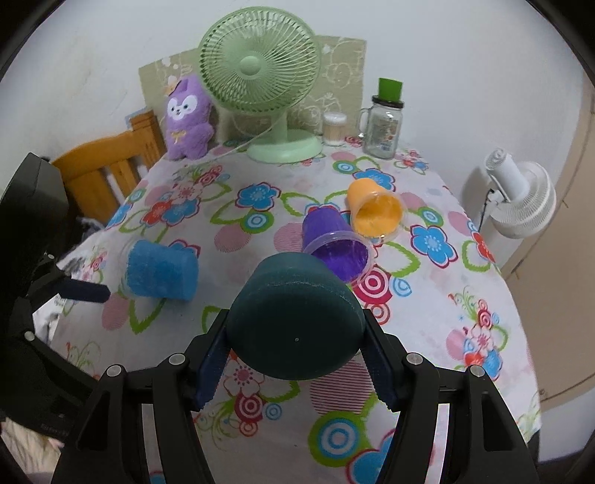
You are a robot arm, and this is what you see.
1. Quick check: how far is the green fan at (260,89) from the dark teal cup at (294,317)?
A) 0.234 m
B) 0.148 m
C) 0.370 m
C)
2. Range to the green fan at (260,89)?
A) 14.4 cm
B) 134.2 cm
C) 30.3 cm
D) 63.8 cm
C)
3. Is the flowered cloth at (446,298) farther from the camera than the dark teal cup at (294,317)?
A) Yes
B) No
A)
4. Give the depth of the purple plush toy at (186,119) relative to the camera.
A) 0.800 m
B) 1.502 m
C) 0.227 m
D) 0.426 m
D)
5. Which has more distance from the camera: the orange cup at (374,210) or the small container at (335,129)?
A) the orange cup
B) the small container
B)
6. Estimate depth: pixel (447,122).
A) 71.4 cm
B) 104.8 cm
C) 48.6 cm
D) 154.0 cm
C)
